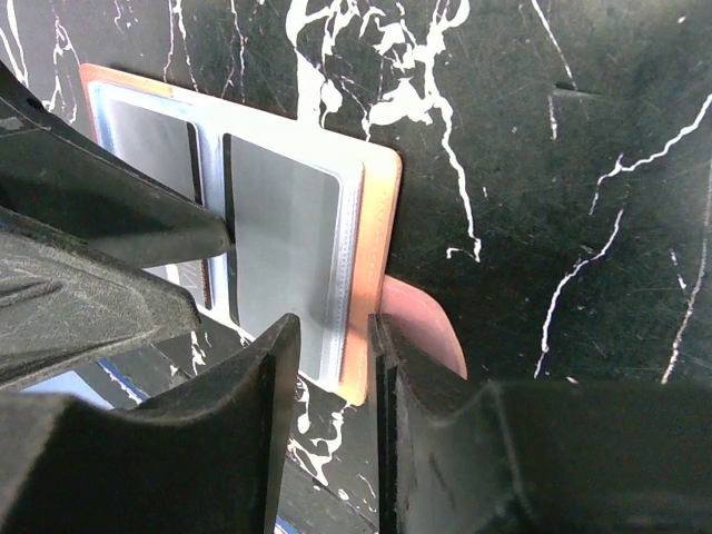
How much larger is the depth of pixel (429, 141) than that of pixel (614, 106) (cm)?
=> 2.7 centimeters
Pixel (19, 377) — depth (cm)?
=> 11.3 centimeters
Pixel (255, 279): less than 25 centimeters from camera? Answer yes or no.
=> yes
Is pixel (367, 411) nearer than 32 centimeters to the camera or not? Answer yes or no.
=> yes
